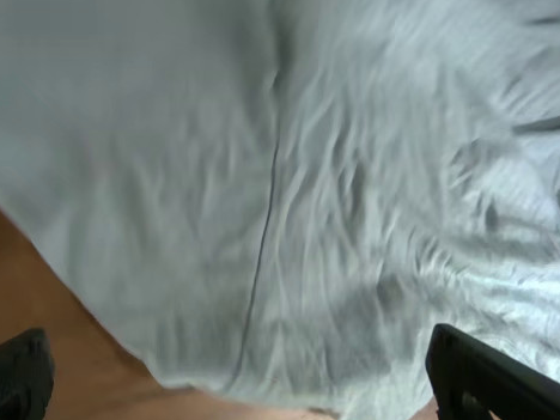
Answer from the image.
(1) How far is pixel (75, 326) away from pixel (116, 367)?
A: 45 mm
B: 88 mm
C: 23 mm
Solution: C
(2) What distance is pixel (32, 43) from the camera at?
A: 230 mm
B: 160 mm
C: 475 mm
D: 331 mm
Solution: B
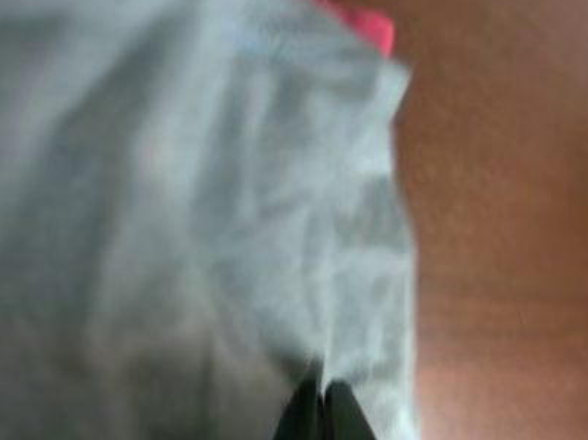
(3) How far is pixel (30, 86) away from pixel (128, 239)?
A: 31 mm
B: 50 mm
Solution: B
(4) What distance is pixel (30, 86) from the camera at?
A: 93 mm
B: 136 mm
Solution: B
